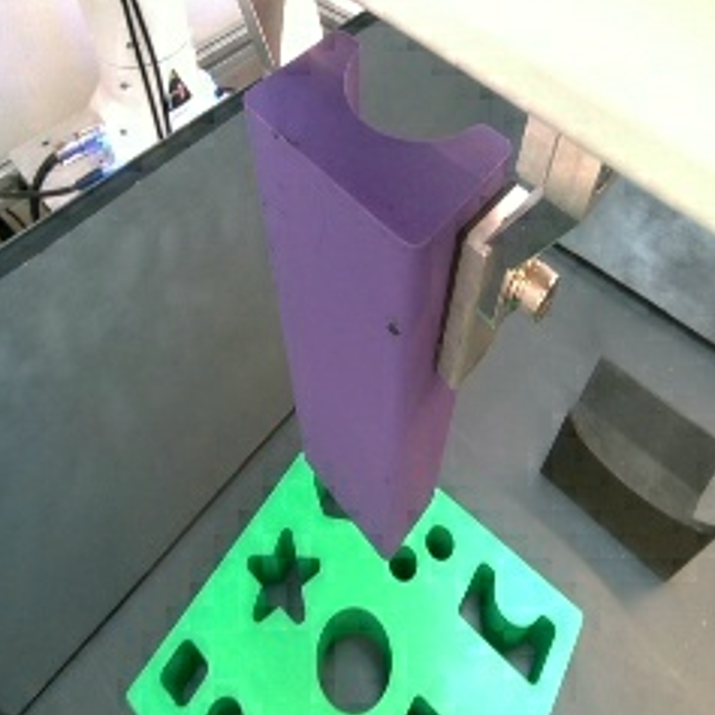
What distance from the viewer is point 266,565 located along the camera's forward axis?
36.7 centimetres

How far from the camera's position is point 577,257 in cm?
57.9

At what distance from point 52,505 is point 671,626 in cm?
49.7

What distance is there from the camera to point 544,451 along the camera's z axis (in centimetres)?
45.9

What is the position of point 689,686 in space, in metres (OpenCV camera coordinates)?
(0.255, 0.190, 0.361)

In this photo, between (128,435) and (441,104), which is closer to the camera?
(128,435)

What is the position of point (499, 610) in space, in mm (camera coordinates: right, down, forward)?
(103, 138, 340)

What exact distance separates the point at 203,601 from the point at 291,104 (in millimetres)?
300

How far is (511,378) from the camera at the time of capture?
1.641 ft

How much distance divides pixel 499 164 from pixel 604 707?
1.210ft

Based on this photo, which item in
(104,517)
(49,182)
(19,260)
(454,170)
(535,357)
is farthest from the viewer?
(49,182)

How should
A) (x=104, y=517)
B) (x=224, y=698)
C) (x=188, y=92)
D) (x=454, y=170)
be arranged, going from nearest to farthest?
(x=454, y=170), (x=224, y=698), (x=104, y=517), (x=188, y=92)

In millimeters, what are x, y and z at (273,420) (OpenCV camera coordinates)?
(-82, 46, 459)

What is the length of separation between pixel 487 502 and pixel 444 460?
48mm

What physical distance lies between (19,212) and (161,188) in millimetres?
377

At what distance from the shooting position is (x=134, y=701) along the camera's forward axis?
0.31m

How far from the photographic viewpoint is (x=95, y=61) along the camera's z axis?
2.352ft

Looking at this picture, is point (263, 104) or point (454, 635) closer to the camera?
point (263, 104)

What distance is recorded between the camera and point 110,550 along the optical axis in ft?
1.24

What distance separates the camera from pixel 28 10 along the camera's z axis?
24.86 inches

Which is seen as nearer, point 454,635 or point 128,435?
point 454,635

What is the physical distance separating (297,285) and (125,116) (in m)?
0.51

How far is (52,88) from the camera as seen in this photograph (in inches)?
27.06
